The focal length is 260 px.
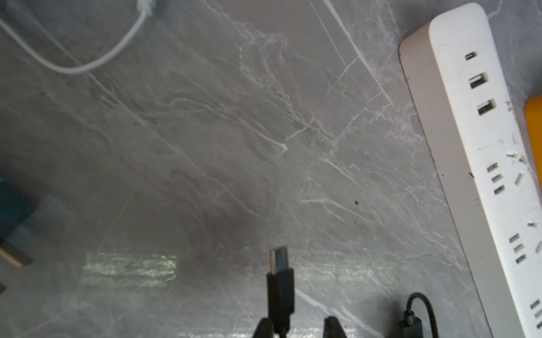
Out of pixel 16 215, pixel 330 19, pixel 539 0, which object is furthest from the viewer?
pixel 539 0

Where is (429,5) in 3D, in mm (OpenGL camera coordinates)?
(99, 95, -157)

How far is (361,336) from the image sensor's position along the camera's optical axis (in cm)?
14.6

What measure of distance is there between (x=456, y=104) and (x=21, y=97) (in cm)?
20.1

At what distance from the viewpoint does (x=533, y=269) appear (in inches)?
5.32

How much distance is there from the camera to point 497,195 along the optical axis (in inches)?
5.20

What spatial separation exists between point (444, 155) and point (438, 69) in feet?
0.152

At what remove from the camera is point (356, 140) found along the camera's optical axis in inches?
5.81

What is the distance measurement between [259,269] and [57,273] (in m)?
0.088

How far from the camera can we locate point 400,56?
0.495 feet

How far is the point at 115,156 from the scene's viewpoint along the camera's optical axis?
13.0cm

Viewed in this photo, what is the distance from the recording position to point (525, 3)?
0.169m

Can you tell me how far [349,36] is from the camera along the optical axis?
0.149m

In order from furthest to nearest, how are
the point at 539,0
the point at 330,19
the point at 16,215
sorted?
1. the point at 539,0
2. the point at 330,19
3. the point at 16,215

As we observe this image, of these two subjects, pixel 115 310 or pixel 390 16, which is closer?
pixel 115 310

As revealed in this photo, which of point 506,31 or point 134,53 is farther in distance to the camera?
point 506,31

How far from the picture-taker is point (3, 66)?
125 millimetres

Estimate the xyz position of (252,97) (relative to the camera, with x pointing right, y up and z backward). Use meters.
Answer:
(-0.009, 0.034, -0.140)

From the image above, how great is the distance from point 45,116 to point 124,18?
53mm

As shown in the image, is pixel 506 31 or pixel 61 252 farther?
pixel 506 31

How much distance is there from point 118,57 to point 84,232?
0.249 ft

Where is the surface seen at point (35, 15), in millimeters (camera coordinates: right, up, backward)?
(-99, 61, -127)

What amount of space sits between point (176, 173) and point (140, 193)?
1.8cm
